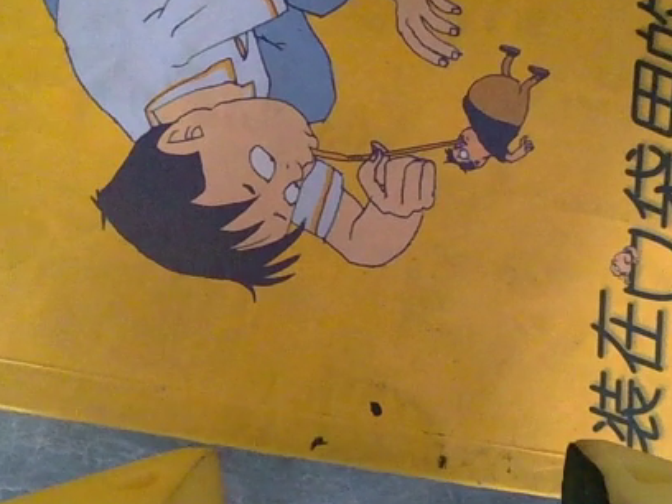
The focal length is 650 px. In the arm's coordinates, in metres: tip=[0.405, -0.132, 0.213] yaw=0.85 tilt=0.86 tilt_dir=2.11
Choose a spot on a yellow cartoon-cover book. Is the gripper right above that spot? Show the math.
Yellow cartoon-cover book: pixel (364, 154)
Spot straight below the gripper: (244, 480)
Error right in the picture ≈ -0.003 m
Error up in the picture ≈ 0.056 m
Picture right, in the arm's axes = (cos(yaw), sin(yaw)) = (cos(0.85), sin(0.85)) = (0.660, 0.751)
Picture up, in the arm's axes = (-sin(yaw), cos(yaw)) = (-0.751, 0.660)
Move = error right · picture right + error up · picture up = -0.003 · (0.660, 0.751) + 0.056 · (-0.751, 0.660) = (-0.044, 0.035) m
Goal = tip + move = (0.405, -0.132) + (-0.044, 0.035) = (0.361, -0.097) m
Distance to move = √((-0.044)² + 0.035²) = 0.056 m
Lined up (within 0.02 m)? 0.056 ≥ 0.02, so no
